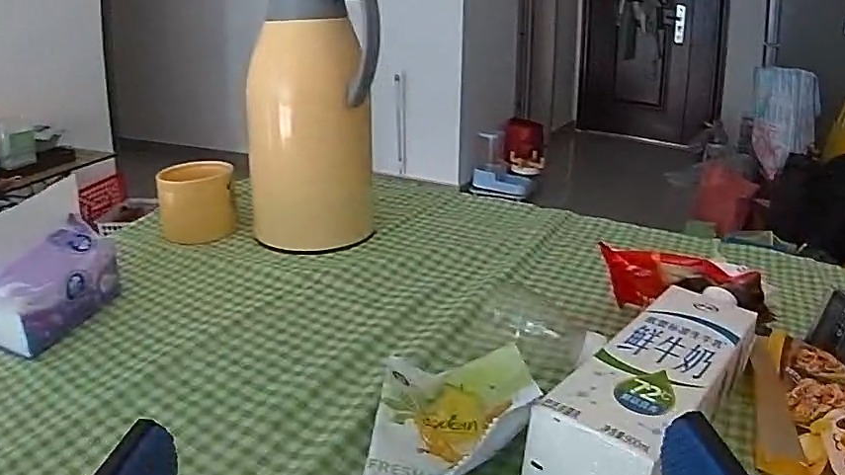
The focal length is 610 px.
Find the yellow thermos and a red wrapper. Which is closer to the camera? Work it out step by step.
Yellow thermos: at (313, 114), depth: about 60.3 cm
Red wrapper: at (660, 276), depth: about 46.6 cm
Compare the depths: 46.6 < 60.3
Closer: red wrapper
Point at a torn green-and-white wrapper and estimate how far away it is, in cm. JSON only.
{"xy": [442, 429], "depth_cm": 37.9}
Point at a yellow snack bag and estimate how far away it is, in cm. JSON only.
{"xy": [818, 420], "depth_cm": 29.7}
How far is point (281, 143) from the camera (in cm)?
61.4
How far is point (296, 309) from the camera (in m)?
0.540
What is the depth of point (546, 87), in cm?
423.0
